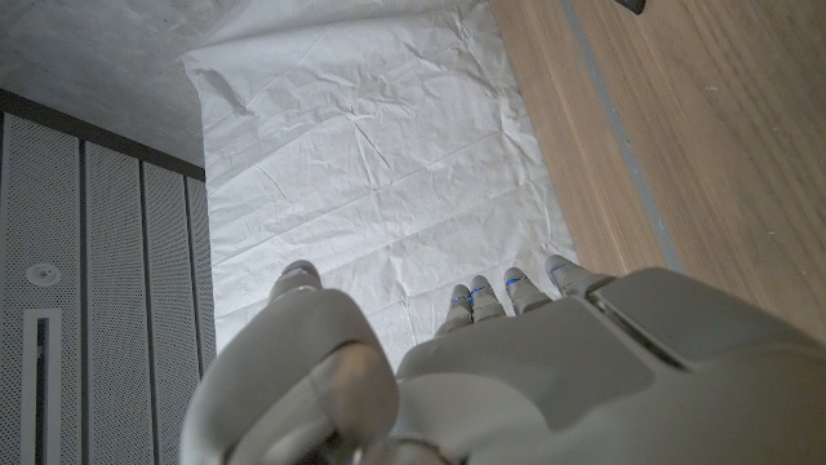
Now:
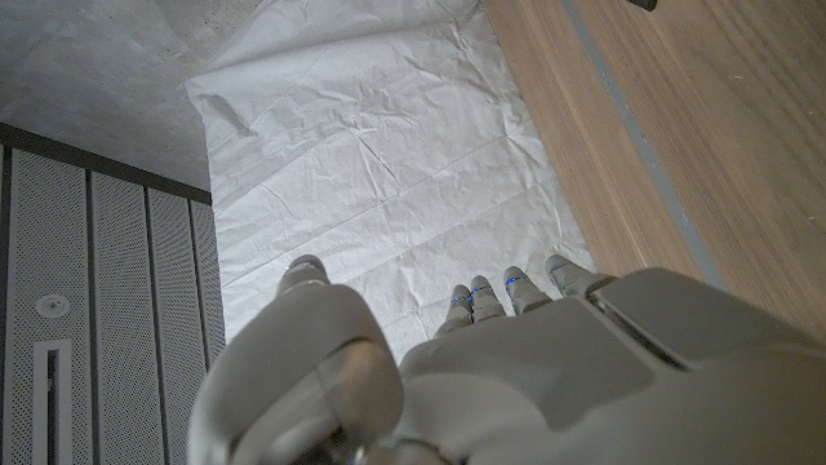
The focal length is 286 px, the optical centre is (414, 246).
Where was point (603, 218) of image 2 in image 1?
[589, 220]
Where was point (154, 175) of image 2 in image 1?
[149, 148]
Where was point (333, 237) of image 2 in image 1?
[325, 222]
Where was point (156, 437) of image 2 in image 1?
[145, 409]
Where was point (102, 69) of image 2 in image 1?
[97, 36]
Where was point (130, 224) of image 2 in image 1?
[124, 197]
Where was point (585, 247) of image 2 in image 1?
[572, 247]
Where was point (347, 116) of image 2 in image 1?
[344, 101]
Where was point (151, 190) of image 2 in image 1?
[146, 164]
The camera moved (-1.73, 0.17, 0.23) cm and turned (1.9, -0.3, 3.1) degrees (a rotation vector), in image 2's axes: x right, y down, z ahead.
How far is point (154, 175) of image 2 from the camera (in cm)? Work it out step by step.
In image 1: (149, 148)
Lens distortion: small
Corrected for the turn = (149, 148) rotated by (-1.9, 0.3, -3.1) degrees = (150, 173)
Shift in x = 150 - 154 = -4 px, too small to triangulate
Depth ≈ 137.8 cm
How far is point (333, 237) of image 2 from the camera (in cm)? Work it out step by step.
In image 1: (325, 222)
Lens distortion: small
Corrected for the turn = (325, 222) rotated by (-1.9, 0.3, -3.1) degrees = (326, 236)
Shift in x = 326 - 333 = -7 px, too small to triangulate
Depth ≈ 65.4 cm
